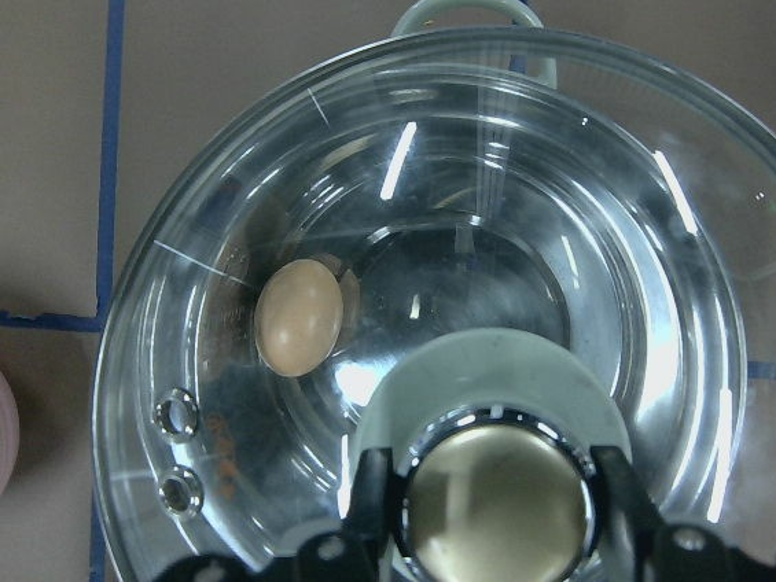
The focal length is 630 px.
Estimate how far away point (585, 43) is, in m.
0.210
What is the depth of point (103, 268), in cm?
38.7
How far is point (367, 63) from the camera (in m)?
0.215
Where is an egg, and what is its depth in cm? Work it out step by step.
Location: (300, 306)
Edge pixels: (299, 260), (299, 375)
Span in the image = 375 - 260 = 115 px
Actual span ≈ 5.8 cm
Distance = focal length * actual span / span in the image = 630 * 5.8 / 115 = 31.8 cm
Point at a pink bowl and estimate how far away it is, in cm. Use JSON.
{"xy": [7, 402], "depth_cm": 35.5}
